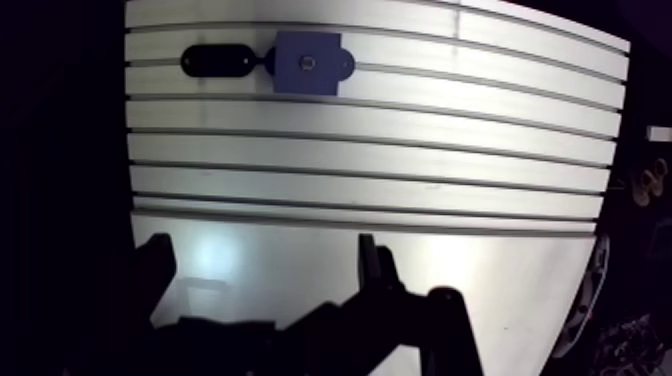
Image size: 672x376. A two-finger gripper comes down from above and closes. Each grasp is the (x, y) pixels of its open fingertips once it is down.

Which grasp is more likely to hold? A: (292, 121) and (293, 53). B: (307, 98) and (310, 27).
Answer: B

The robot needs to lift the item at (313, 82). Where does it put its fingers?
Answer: [[272, 61], [346, 64]]

